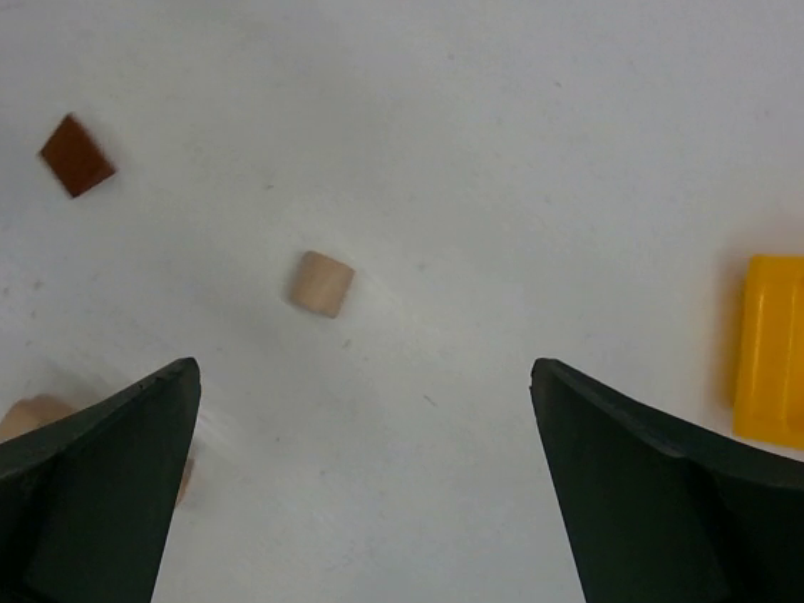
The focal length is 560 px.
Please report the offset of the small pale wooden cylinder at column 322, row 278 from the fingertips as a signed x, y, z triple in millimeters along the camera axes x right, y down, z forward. [-27, -25, 152]
